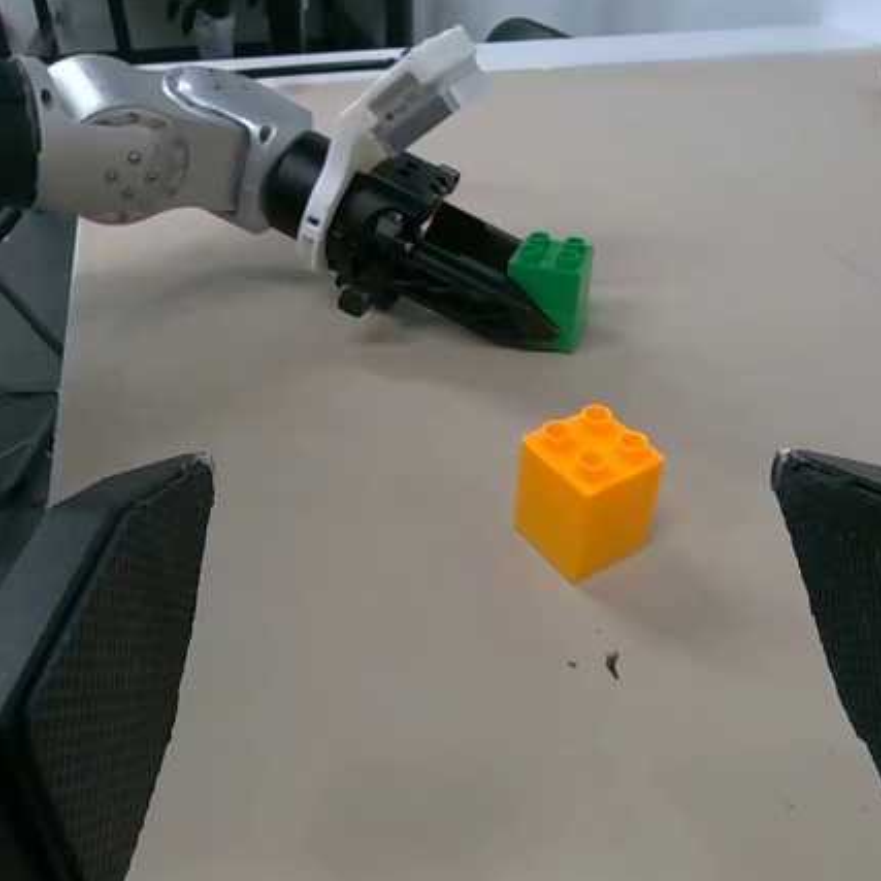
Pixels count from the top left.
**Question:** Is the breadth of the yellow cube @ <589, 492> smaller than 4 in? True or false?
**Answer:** true

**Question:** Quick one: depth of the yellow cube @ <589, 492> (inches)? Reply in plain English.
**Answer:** 8.9 in, roughly.

